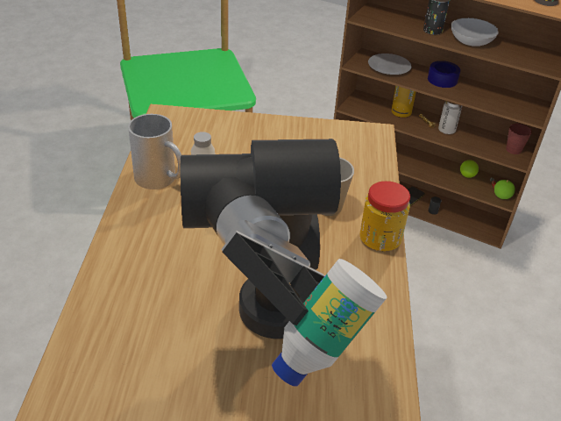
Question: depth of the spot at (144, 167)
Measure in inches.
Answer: 46.1in

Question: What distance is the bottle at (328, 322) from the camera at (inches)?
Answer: 22.0in

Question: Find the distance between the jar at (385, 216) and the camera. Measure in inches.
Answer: 41.4in

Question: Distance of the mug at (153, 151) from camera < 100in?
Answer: yes

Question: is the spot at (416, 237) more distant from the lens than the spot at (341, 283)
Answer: yes

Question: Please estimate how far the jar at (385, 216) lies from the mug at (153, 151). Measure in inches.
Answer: 16.1in

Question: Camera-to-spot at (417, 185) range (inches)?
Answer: 108.7in

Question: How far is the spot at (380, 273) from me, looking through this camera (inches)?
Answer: 42.1in

